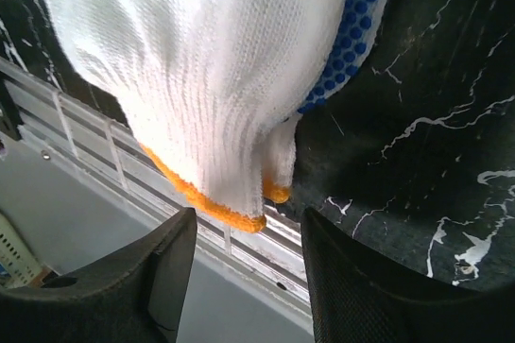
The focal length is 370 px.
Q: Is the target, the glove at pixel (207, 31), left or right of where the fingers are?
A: left
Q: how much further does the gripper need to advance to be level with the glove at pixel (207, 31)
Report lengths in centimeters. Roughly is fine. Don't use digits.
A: two centimetres
